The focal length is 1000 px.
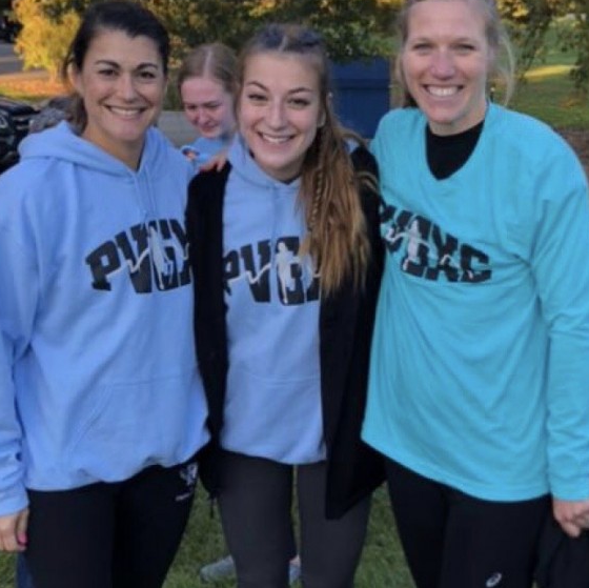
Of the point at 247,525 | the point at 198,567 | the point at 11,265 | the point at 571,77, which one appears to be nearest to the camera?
the point at 11,265

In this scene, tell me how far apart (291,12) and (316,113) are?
10914mm

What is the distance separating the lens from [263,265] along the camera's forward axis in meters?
2.32

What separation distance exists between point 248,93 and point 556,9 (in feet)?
42.2

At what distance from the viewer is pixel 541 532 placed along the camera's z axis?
221 centimetres

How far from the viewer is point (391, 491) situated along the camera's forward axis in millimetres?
2364

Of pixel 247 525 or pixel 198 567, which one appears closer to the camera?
pixel 247 525

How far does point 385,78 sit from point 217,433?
569 inches

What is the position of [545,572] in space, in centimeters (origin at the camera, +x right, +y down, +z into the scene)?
(54, 60, 219)

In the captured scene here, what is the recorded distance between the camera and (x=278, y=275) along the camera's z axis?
232 cm

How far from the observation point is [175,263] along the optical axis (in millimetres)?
2322

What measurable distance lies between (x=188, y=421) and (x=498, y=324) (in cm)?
76

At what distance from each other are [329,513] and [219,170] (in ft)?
2.83

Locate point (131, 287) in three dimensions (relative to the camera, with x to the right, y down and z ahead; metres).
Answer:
(-0.36, -0.01, 2.23)

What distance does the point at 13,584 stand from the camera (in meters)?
3.64

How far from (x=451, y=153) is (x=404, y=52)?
0.87 ft

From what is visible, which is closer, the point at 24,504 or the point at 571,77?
the point at 24,504

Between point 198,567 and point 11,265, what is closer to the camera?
point 11,265

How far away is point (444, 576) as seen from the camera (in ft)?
7.42

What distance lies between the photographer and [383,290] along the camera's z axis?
2339 millimetres

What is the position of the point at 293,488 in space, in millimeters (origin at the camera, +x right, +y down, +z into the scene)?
(-1, 520, 2723)

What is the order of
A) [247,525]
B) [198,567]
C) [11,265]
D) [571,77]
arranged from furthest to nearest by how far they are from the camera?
[571,77] > [198,567] > [247,525] > [11,265]

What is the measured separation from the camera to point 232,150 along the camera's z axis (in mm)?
2412
